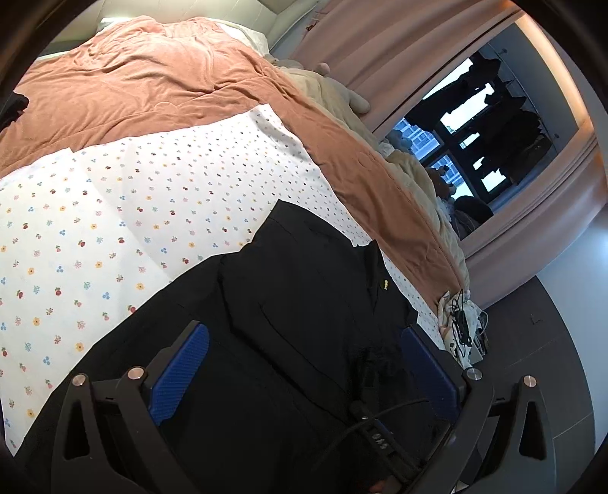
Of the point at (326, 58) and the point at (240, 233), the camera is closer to the point at (240, 233).
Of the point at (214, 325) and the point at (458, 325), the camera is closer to the point at (214, 325).
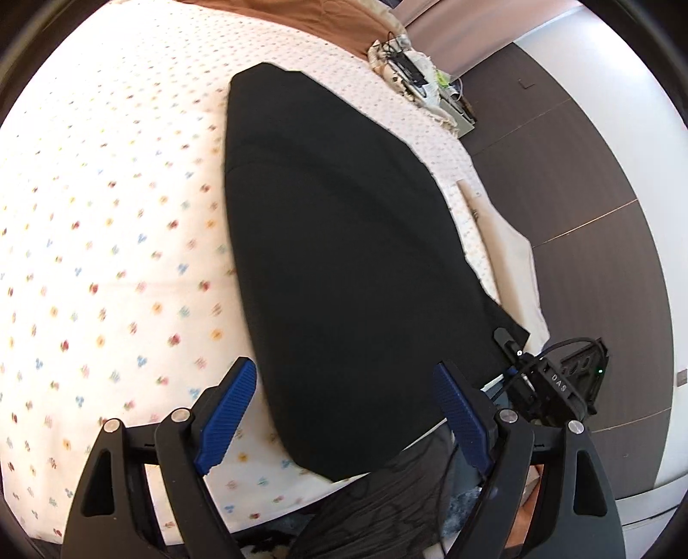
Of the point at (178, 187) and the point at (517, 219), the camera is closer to the point at (178, 187).
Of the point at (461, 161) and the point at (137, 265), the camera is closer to the point at (137, 265).
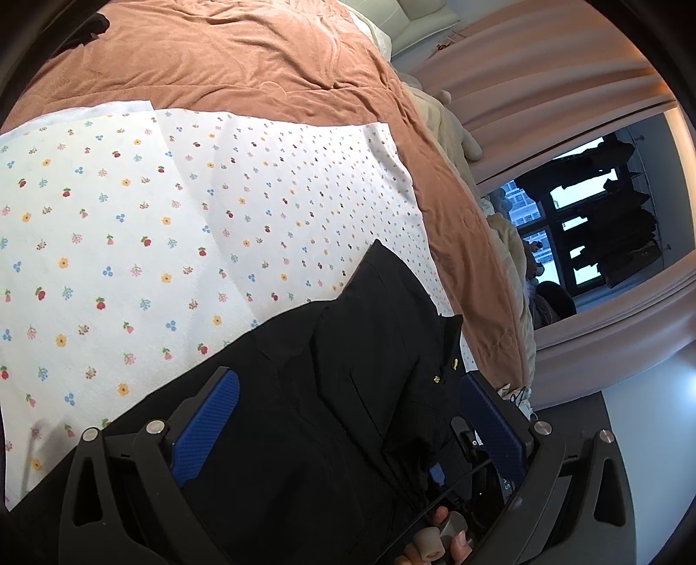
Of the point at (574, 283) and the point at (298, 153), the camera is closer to the point at (298, 153).
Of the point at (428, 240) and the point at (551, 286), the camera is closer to the point at (428, 240).
